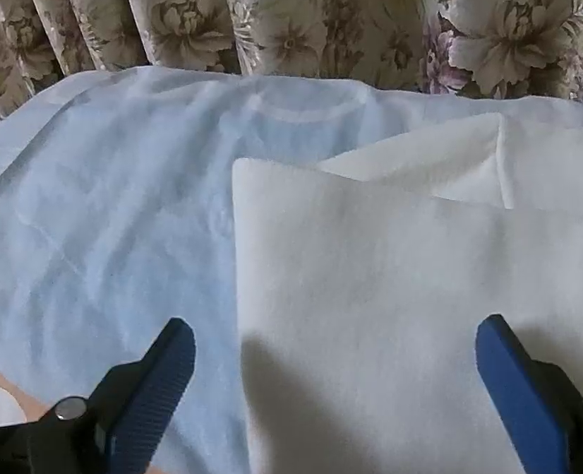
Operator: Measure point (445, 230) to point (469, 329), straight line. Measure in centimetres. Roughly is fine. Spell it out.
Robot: four centimetres
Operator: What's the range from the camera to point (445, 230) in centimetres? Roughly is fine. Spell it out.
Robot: fourteen centimetres
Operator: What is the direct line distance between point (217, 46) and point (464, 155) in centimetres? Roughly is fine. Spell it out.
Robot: forty-five centimetres
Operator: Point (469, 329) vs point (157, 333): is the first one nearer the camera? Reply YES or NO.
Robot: YES
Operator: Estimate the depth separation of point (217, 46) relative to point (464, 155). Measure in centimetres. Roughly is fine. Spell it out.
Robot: thirty-five centimetres
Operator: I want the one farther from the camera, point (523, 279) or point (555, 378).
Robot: point (523, 279)
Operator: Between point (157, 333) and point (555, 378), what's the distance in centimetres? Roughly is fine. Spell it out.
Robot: fourteen centimetres
